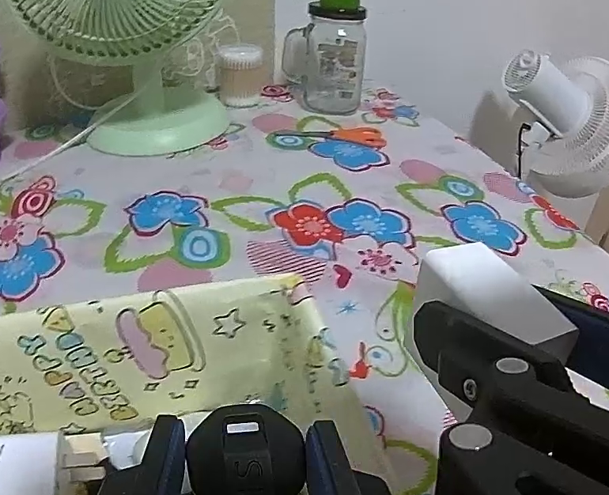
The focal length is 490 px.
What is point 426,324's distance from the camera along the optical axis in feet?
0.422

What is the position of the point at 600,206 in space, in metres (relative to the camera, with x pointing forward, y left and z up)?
(1.259, -0.888, 0.145)

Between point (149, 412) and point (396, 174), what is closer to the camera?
point (149, 412)

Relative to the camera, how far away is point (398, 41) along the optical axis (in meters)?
0.750

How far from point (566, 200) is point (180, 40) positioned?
118.1cm

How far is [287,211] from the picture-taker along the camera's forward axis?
0.422 metres

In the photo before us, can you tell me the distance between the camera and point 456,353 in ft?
0.358

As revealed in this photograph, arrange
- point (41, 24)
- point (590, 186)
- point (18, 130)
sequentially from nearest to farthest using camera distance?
point (41, 24), point (18, 130), point (590, 186)

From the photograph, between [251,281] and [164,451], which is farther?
[251,281]

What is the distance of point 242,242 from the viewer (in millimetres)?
378

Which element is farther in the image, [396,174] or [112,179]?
[396,174]

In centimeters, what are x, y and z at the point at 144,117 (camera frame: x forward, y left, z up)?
(51.9, 17.7, 15.1)

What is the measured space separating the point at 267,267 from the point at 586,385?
0.816 ft

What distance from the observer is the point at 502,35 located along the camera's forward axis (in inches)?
32.69

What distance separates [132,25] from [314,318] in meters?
0.334

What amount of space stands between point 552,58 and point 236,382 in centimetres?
103.1

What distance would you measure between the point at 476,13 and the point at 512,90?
16.1 cm

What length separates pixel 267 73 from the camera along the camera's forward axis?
26.84 inches

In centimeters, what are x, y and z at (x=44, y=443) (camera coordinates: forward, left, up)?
(16.0, 10.1, -7.6)

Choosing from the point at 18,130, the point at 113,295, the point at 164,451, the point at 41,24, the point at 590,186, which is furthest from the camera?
the point at 590,186

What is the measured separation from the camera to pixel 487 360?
0.339 ft

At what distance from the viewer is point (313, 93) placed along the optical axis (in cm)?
59.9

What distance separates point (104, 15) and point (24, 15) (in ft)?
0.266
